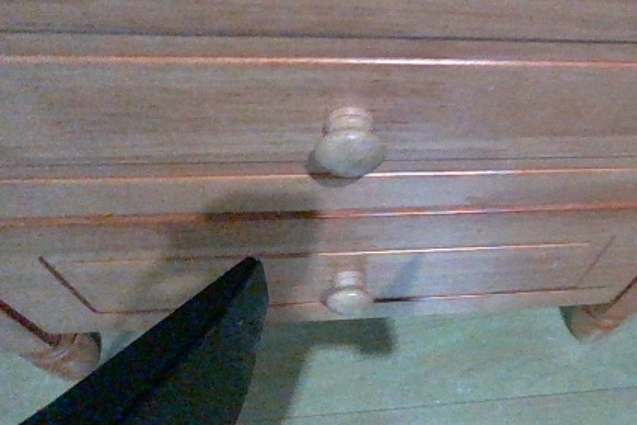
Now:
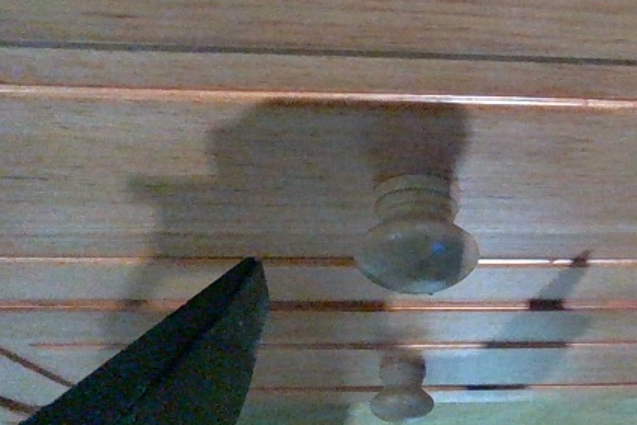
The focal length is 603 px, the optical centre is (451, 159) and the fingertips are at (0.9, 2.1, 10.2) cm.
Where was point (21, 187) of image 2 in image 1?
[116, 122]
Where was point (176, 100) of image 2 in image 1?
[216, 63]
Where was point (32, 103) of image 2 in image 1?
[135, 66]
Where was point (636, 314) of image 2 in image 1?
[503, 217]
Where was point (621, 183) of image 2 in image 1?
[467, 111]
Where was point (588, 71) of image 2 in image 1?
[435, 43]
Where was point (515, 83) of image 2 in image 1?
[397, 51]
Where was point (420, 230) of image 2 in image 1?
[348, 140]
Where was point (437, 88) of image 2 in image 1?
[356, 54]
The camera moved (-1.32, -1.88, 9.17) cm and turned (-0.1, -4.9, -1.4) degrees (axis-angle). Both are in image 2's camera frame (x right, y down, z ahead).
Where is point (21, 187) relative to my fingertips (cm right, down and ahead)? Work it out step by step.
Match in image 1: (116, 122)
Lens distortion: small
With the camera's turn undone = (116, 122) rotated by (0.1, 4.9, 1.4) degrees = (181, 115)
Disparity in x = 181 − 21 = 160 px
Pixels from centre = 181 − 451 = -270 px
Depth = (focal length × move right − pixels from centre × move ahead) ÷ disparity = (603 × (-1.32) − (-270) × 9.17) ÷ 160 = (-795.96 − (-2475.9)) ÷ 160 = 1679.94 ÷ 160 = 10.5 cm
Right of the camera = (x − centre x) × depth ÷ focal length = (21 − 451) × 10.5 ÷ 603 = -7.5 cm
Down from the camera = (y − centre y) × depth ÷ focal length = (187 − 159) × 10.5 ÷ 603 = 0.5 cm
From the fingertips = (right, down, depth) − fingertips = (-7.5, 0.5, 10.5) − (0.9, 2.1, 10.2) = (-8.4, -1.6, 0.3) cm
Between the fingers? no
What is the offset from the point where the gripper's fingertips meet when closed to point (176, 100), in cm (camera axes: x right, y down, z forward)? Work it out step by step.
Match in image 1: (216, 63)
Lens distortion: small
With the camera's turn undone = (216, 63) rotated by (0.1, 4.9, 1.4) degrees = (276, 60)
Disparity in x = 276 − 176 = 100 px
Pixels from centre = 276 − 451 = -175 px
Depth = (focal length × move right − pixels from centre × move ahead) ÷ disparity = (603 × (-1.32) − (-175) × 9.17) ÷ 100 = (-795.96 − (-1604.75)) ÷ 100 = 808.79 ÷ 100 = 8.1 cm
Right of the camera = (x − centre x) × depth ÷ focal length = (176 − 451) × 8.1 ÷ 603 = -3.7 cm
Down from the camera = (y − centre y) × depth ÷ focal length = (100 − 159) × 8.1 ÷ 603 = -0.8 cm
From the fingertips = (right, down, depth) − fingertips = (-3.7, -0.8, 8.1) − (0.9, 2.1, 10.2) = (-4.6, -2.9, -2.1) cm
Between the fingers? no
